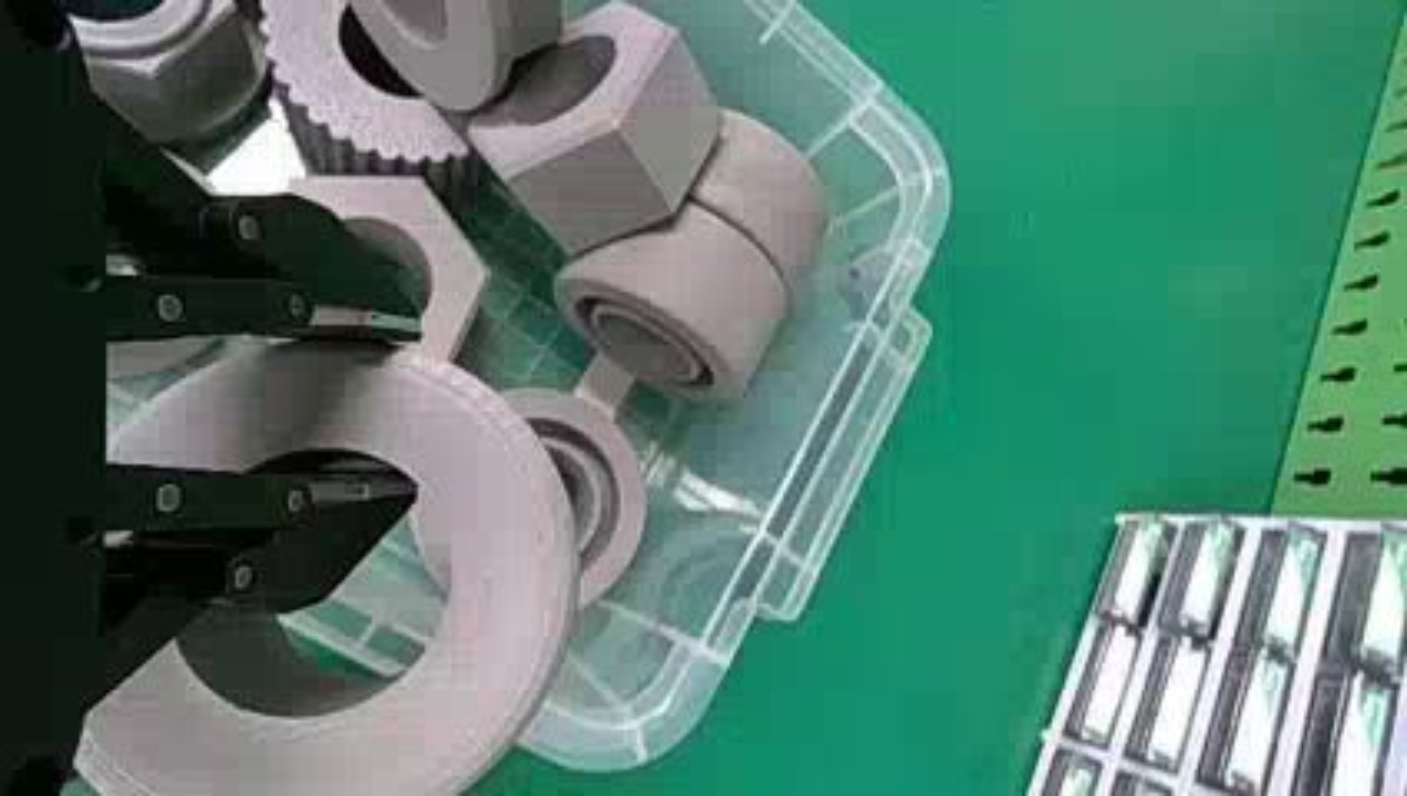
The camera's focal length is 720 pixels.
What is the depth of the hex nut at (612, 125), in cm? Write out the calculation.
Physical span ≈ 8.5 cm
Endpoints: (521, 202), (691, 60)
Apparent span = sqrt((691 - 521)^2 + (202 - 60)^2) = 222 px
Distance from the camera = focal length * physical span / apparent span = 720 * 8.5 / 222 = 27.6 cm
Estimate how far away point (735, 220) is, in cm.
30.3
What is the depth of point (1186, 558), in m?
0.440
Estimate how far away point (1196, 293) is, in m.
0.579
